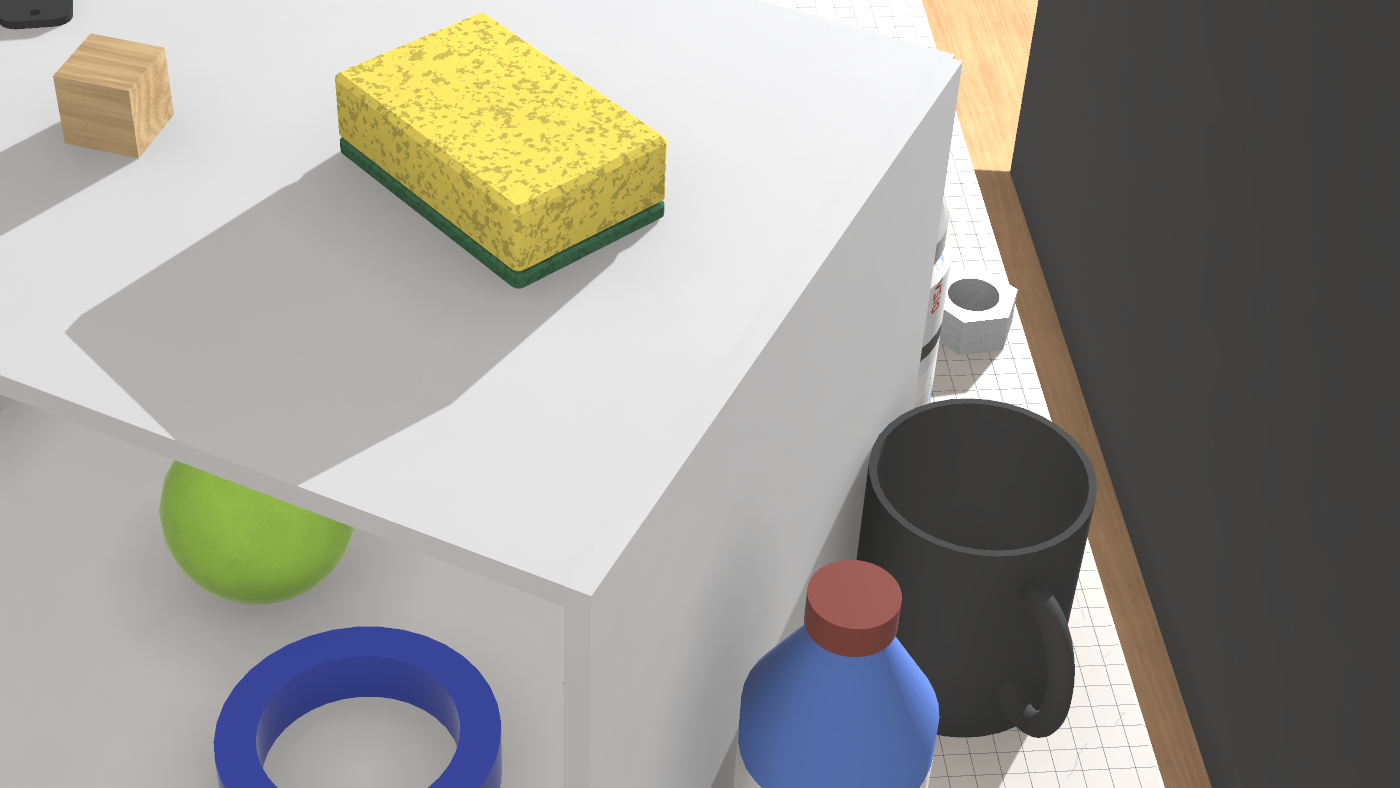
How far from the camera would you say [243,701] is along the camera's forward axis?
2.817ft

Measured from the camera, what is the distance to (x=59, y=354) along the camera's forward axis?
2.220 feet

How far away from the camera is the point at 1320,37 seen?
1463 mm

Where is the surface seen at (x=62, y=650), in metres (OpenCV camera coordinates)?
(-0.255, 0.103, 0.905)

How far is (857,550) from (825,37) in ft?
0.701

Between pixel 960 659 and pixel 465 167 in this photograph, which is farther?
pixel 960 659

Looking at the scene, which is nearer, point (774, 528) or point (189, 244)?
point (189, 244)

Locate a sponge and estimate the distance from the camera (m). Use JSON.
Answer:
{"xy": [501, 148], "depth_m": 0.710}

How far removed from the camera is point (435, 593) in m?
0.937

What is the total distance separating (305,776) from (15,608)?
0.152 metres

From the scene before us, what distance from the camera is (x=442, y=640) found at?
918mm

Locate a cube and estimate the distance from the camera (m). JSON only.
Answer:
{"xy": [114, 95], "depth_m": 0.737}

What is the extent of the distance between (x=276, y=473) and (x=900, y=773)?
227 mm

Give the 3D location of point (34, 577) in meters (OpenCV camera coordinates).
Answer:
(-0.275, 0.076, 0.934)

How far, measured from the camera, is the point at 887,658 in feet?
2.368

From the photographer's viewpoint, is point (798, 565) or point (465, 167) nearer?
point (465, 167)

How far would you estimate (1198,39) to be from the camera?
5.600 feet

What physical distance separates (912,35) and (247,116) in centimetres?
59.4

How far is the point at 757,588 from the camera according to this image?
78.0cm
